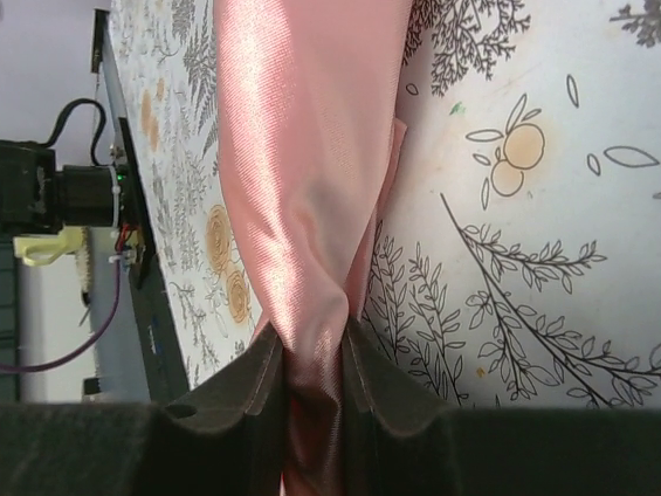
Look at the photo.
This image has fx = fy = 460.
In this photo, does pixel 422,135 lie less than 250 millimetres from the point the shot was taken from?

yes

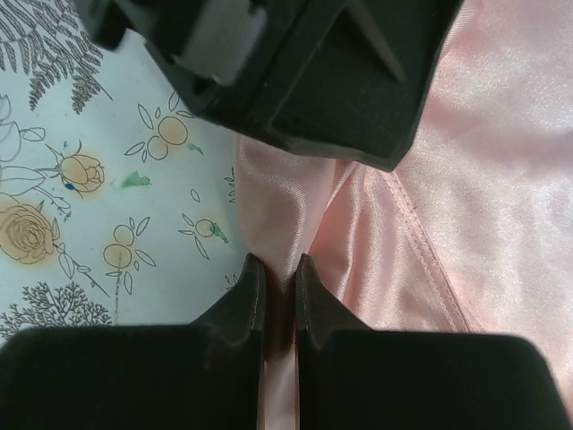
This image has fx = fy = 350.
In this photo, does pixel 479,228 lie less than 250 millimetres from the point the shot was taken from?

yes

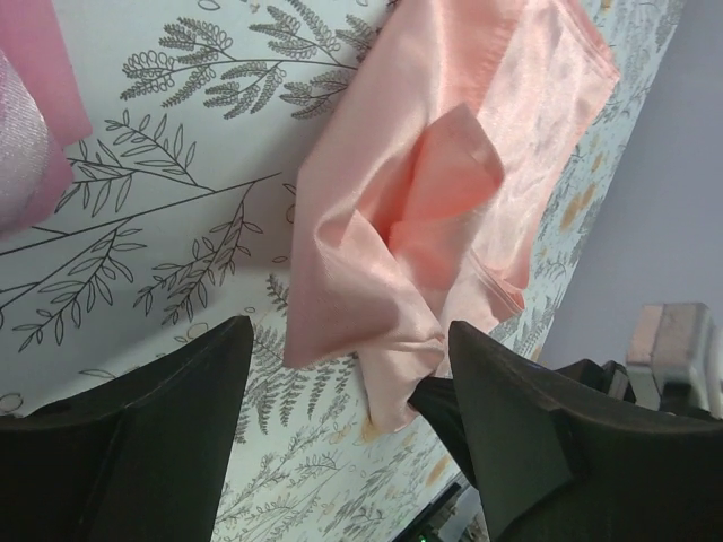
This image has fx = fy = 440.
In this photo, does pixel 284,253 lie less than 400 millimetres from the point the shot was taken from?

yes

